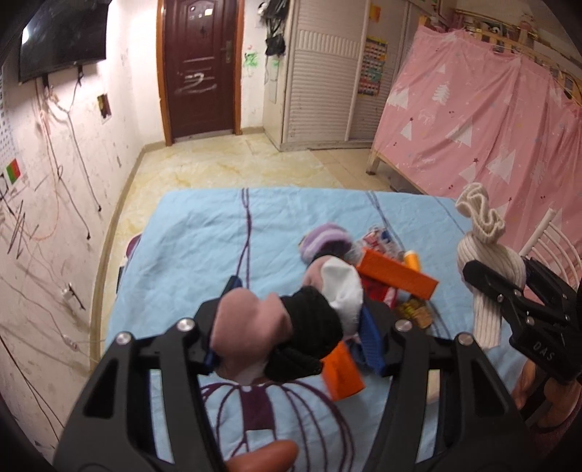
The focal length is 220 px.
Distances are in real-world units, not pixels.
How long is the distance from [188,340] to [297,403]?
133mm

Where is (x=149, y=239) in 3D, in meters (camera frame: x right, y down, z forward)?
(-0.186, 0.012, 0.245)

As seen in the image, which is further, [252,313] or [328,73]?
[328,73]

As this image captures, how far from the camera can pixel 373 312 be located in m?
0.09

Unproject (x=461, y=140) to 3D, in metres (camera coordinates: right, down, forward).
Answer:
(1.110, -0.594, 1.097)

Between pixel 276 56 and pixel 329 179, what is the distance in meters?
1.28

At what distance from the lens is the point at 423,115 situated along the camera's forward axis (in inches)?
51.09

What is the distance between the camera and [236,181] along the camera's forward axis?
170.5cm

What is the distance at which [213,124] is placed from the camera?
224.5cm

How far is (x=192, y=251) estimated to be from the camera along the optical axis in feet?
0.80

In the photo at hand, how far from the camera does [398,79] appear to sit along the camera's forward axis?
1.38 metres

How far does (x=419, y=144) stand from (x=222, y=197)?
1.60 metres

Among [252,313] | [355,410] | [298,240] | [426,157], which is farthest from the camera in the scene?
[426,157]

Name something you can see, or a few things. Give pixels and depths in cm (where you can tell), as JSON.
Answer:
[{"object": "purple sock ball", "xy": [326, 240], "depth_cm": 22.6}, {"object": "beige scarf", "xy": [484, 254], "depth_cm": 12.0}, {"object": "pink curtain", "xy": [473, 120]}, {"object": "dark door", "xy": [200, 69], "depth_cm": 174.6}, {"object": "blue bed sheet", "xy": [204, 240], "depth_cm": 25.9}]

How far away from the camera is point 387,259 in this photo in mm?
207

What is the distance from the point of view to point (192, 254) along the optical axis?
0.24m

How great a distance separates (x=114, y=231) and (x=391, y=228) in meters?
1.63
